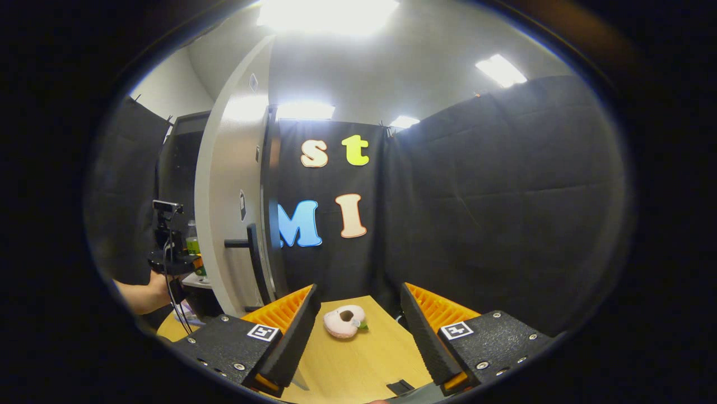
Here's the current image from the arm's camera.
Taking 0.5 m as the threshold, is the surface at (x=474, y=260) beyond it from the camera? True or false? true
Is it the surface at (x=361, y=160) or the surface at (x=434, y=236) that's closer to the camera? the surface at (x=434, y=236)
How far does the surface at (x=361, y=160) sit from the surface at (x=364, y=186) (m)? around 0.232 m
